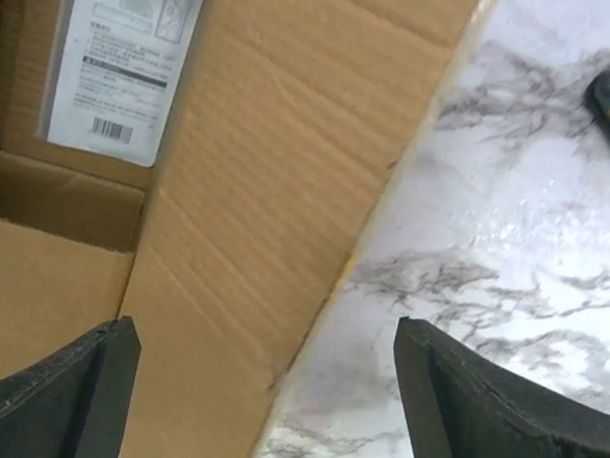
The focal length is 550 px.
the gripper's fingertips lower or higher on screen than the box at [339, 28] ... lower
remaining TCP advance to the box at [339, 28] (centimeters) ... 10.1
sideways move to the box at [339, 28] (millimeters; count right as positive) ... 25
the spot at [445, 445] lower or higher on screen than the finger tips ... lower
